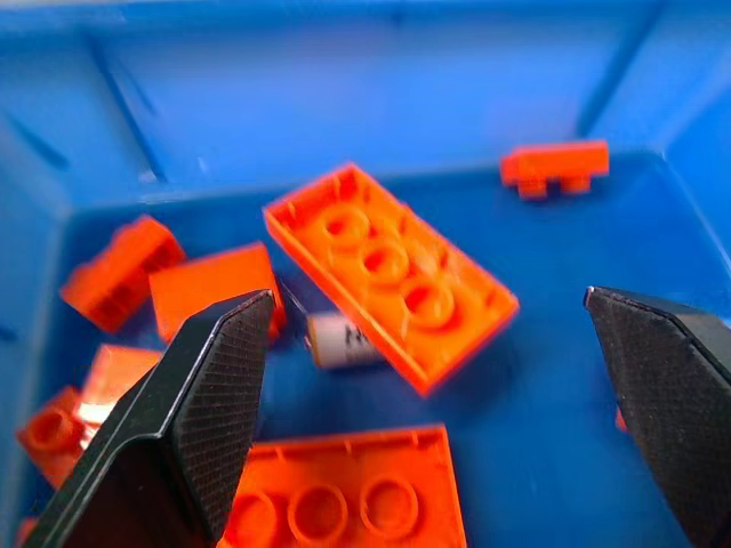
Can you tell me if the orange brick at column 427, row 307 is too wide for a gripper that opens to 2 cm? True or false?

true

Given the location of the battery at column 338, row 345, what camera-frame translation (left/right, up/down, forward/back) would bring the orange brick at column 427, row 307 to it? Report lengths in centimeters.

left: 2.3 cm, down: 1.0 cm, forward: 0.4 cm

